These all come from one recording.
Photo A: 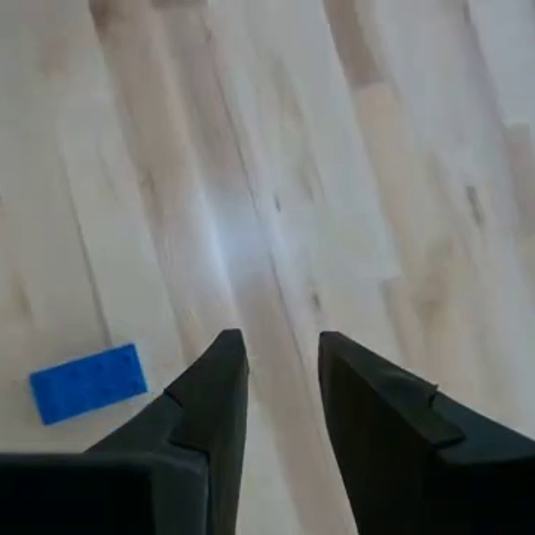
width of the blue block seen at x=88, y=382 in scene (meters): 0.033
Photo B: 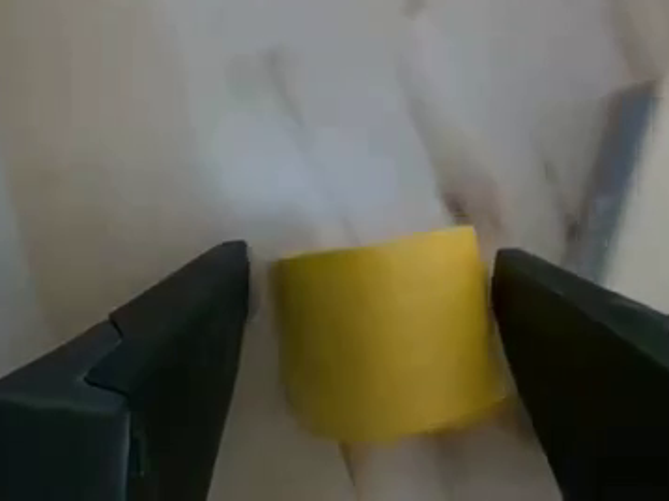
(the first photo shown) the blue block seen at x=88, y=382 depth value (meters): 0.297
